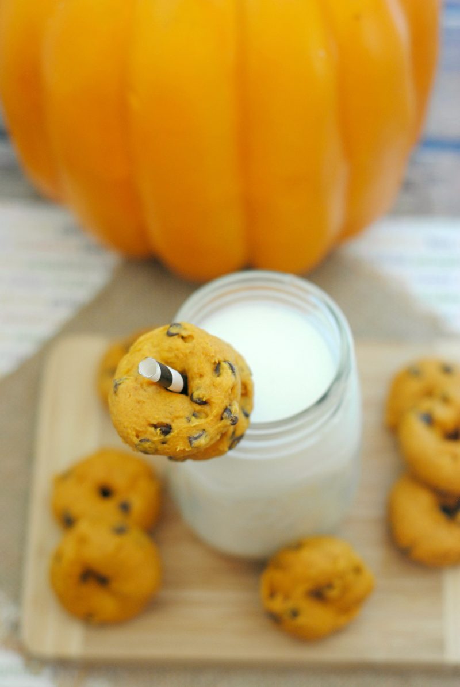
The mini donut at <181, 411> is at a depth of 41.4 centimetres.
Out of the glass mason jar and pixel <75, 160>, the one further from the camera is pixel <75, 160>.
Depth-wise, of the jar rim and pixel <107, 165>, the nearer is the jar rim.
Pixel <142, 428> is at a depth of 41.1 centimetres.
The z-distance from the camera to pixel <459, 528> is 56.2 centimetres.
